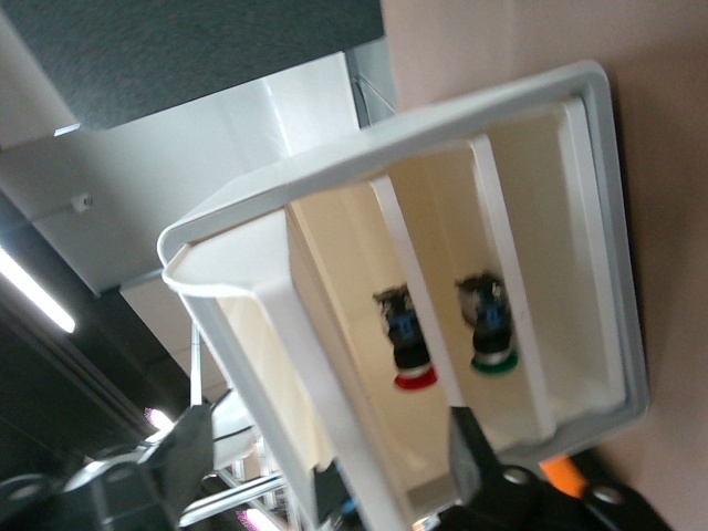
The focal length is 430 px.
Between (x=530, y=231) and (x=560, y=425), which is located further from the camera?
(x=560, y=425)

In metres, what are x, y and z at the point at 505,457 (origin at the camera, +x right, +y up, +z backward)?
(0.122, -0.156, -0.354)

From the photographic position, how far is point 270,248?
0.176 meters

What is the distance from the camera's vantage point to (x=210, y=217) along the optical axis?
24.2cm

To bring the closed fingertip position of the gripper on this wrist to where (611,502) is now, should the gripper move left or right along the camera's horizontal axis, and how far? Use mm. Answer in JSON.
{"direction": "right", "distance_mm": 67}

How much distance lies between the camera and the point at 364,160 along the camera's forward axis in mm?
249

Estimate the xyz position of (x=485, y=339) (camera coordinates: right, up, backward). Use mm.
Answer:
(102, -55, -342)

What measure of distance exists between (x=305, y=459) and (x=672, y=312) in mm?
288

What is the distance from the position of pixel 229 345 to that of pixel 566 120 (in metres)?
0.261

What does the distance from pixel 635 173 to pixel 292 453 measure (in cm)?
30.6

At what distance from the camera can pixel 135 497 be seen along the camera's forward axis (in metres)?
0.095

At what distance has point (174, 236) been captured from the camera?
24.1cm

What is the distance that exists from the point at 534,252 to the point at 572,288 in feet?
0.144

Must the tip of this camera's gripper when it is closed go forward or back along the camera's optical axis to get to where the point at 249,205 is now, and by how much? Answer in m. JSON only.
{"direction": "forward", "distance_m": 0.079}

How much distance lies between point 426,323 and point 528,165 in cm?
13.5

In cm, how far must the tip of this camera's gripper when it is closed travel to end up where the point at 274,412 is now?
15.0

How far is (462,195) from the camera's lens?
12.46 inches

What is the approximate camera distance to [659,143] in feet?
0.827

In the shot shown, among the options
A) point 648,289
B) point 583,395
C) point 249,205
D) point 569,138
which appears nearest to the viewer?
point 249,205

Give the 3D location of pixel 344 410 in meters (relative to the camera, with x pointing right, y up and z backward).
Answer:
(-0.005, -0.051, -0.156)

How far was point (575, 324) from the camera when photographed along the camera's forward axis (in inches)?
14.27

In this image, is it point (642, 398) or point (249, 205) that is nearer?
point (249, 205)

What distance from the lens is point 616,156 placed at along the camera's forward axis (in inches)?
10.99

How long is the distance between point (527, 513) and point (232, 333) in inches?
8.47

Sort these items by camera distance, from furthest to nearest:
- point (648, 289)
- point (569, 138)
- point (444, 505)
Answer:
point (444, 505) → point (648, 289) → point (569, 138)

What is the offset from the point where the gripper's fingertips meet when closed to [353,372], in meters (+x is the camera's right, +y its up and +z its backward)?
(0.009, 0.017, -0.026)

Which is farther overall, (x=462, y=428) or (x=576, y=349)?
(x=576, y=349)
